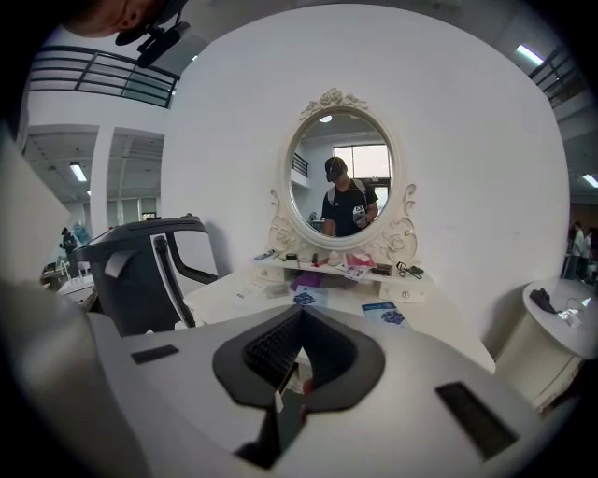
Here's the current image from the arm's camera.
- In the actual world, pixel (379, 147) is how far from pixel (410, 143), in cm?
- The distance is about 12.1 centimeters.
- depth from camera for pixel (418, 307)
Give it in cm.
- Estimated at 36.1 centimeters.
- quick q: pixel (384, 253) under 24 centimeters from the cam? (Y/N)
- N
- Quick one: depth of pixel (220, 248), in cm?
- Maybe 89.2 centimeters.
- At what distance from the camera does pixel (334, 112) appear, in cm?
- I'd estimate 48.5 centimeters.
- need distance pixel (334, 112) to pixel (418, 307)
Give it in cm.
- Around 82.0 centimeters, point to point.
